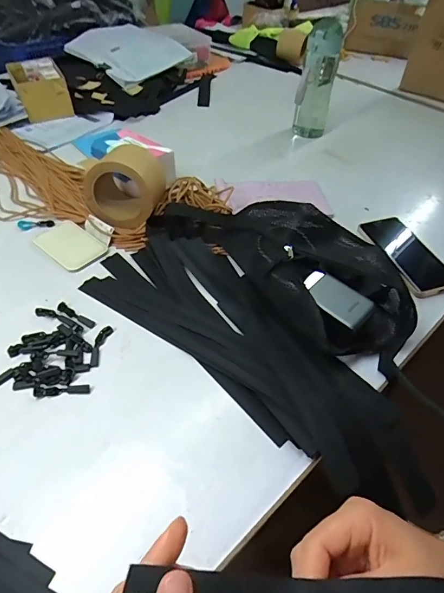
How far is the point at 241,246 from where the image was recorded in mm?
569

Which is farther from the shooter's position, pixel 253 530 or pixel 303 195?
pixel 303 195

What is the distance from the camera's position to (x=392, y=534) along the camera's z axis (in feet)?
0.868

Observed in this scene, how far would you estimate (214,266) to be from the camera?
1.889 feet

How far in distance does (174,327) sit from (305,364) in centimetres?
16.4

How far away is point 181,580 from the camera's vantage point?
20.1 centimetres

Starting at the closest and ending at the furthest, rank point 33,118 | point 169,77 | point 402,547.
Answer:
point 402,547 < point 33,118 < point 169,77

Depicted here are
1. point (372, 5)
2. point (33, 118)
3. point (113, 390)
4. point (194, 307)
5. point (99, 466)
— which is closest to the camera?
point (99, 466)

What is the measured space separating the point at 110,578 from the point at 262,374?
22.9 cm

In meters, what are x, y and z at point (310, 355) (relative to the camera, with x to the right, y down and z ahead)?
(0.101, 0.067, 0.454)

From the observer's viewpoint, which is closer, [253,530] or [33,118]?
[253,530]

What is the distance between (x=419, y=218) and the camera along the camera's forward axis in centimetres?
133.8

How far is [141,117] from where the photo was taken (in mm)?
917

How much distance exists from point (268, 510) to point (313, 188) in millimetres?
539

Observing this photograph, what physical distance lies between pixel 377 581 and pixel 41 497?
28.7 cm

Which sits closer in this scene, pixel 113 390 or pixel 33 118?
pixel 113 390

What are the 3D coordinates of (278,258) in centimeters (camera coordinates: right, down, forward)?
(7.4, -5.0, 52.3)

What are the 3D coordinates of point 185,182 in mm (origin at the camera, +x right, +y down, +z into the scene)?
(-60, -188, 657)

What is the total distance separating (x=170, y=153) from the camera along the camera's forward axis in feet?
2.207

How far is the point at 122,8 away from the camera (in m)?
1.899

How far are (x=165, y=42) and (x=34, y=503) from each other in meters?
1.071

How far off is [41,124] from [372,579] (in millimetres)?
922

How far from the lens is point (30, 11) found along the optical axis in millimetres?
1764
